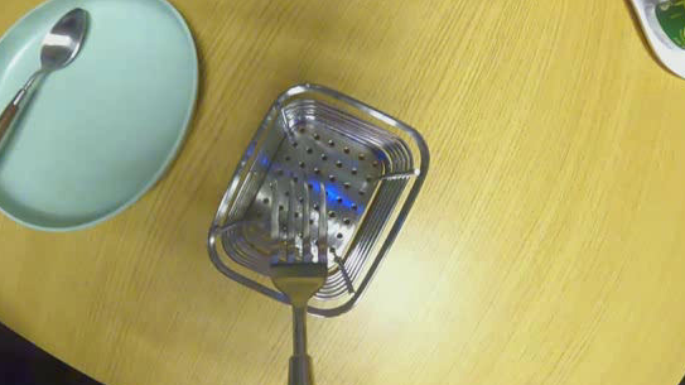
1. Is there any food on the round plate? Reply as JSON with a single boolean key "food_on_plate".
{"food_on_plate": false}
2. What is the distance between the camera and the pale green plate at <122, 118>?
268 millimetres.
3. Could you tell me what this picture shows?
A fork reaches over a metal basket on a light wood-grain table, with a spoon on a pale green plate to the left and part of a white object at the top right.
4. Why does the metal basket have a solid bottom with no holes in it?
The basket's bottom isn't solid; it is dotted with many small round holes.
